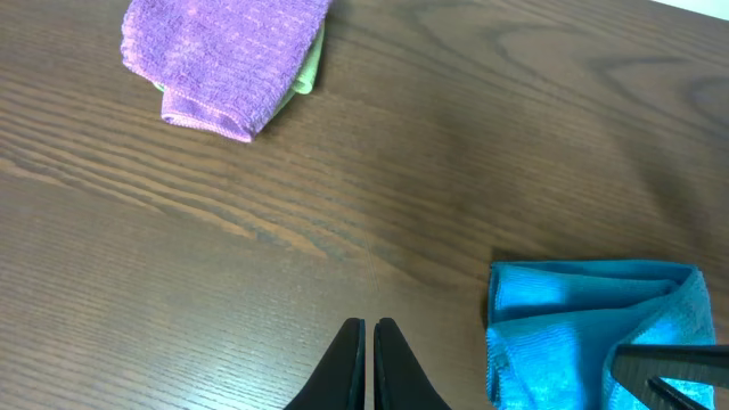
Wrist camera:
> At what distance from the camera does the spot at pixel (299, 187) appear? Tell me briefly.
The spot at pixel (299, 187) sits 12.1 inches from the camera.
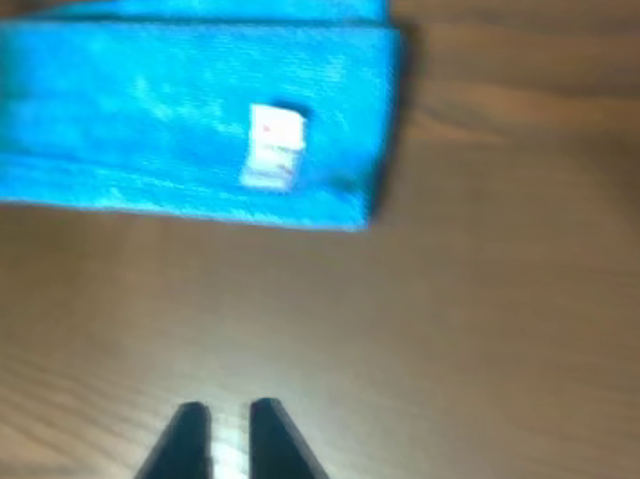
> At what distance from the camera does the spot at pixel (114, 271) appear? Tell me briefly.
The spot at pixel (114, 271) sits 11.4 inches from the camera.
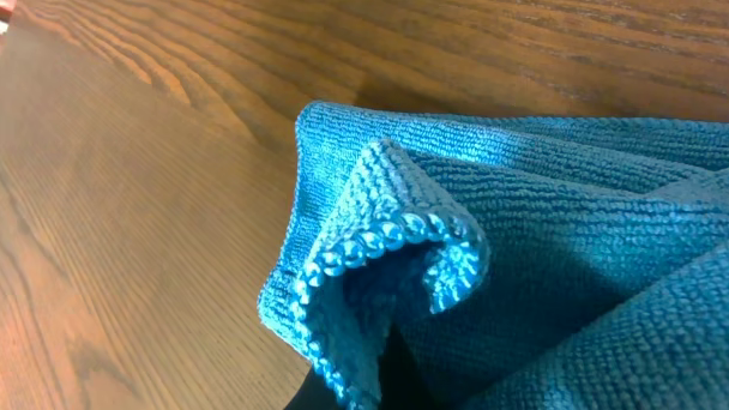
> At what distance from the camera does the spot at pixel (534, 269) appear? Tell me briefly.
The spot at pixel (534, 269) sits 3.7 inches from the camera.
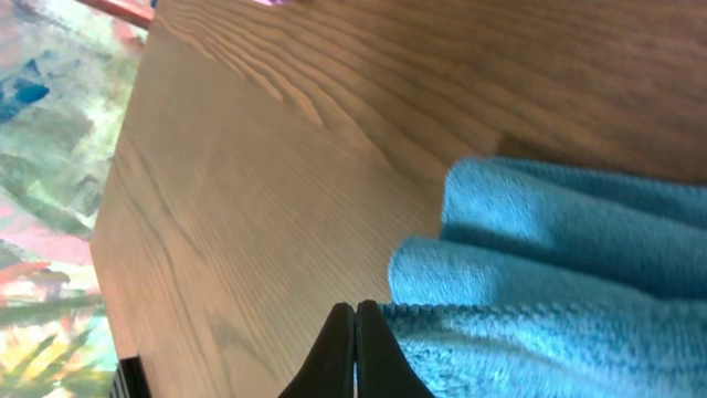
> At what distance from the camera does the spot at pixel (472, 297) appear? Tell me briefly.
The spot at pixel (472, 297) sits 5.2 inches from the camera.
